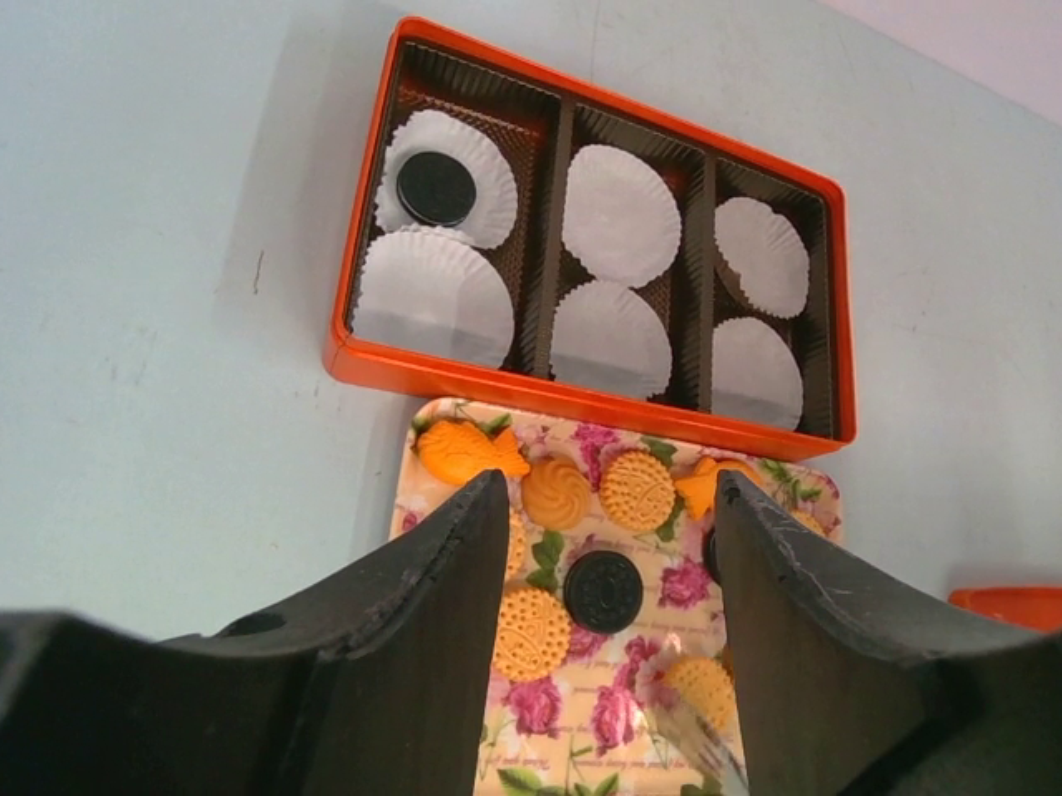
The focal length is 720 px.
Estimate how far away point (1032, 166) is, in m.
0.745
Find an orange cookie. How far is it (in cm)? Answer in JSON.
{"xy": [636, 488], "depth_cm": 42.8}
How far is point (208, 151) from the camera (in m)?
0.378
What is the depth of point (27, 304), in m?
0.325
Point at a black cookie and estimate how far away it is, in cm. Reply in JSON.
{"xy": [601, 587], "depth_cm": 39.9}
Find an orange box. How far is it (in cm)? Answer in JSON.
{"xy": [601, 116], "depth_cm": 45.3}
